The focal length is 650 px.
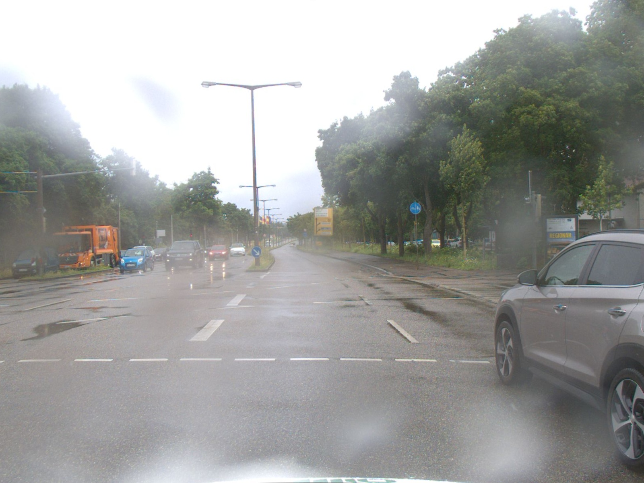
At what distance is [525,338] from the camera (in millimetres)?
6902

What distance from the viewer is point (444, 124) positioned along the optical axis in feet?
132

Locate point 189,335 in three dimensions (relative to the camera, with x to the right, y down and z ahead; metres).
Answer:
(-2.12, 1.43, 10.33)

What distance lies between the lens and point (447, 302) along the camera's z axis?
52.0 ft

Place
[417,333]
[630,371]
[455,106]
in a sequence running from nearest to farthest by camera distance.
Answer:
[630,371], [417,333], [455,106]

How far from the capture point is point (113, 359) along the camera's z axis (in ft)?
27.7

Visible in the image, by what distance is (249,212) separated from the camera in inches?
1424

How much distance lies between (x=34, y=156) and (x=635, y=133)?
63.8 meters

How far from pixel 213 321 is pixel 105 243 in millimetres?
41995

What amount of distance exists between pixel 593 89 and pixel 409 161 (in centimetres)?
1125

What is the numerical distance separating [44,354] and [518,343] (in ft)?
20.3

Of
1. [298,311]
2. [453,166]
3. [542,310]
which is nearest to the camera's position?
[542,310]

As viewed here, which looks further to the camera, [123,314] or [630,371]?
[123,314]

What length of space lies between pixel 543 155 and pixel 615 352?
42.4 m

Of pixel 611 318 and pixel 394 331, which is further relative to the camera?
pixel 394 331

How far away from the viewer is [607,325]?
5.11 metres

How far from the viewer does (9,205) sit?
6604 centimetres

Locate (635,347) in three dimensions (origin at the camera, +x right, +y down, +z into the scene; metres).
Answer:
(2.22, 0.72, 4.64)

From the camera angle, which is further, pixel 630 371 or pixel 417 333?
pixel 417 333

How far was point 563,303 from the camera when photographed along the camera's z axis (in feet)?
19.7

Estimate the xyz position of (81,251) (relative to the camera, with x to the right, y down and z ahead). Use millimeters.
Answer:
(-17349, 715, 46600)

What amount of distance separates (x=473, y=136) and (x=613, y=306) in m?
36.9

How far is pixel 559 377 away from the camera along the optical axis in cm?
594
